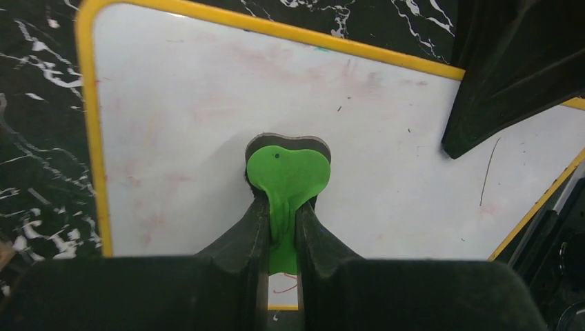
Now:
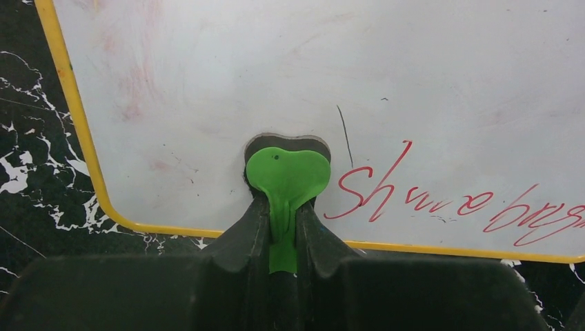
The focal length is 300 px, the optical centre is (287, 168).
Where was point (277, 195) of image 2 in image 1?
moved
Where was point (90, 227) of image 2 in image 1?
hidden
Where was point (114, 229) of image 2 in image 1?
hidden
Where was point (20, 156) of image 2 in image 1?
[69, 233]
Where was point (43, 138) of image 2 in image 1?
[88, 219]
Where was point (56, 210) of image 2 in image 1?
hidden
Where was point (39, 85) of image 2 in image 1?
[85, 176]
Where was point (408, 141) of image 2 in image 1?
moved
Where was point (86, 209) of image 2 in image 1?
hidden
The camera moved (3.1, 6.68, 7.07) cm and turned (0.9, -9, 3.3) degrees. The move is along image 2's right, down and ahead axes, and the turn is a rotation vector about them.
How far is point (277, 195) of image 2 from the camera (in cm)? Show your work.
Same point in image 1: it moved, so can't triangulate
Estimated depth ≈ 12.7 cm
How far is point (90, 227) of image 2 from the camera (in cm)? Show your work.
Same point in image 1: hidden, so can't triangulate
Estimated depth ≈ 16.8 cm
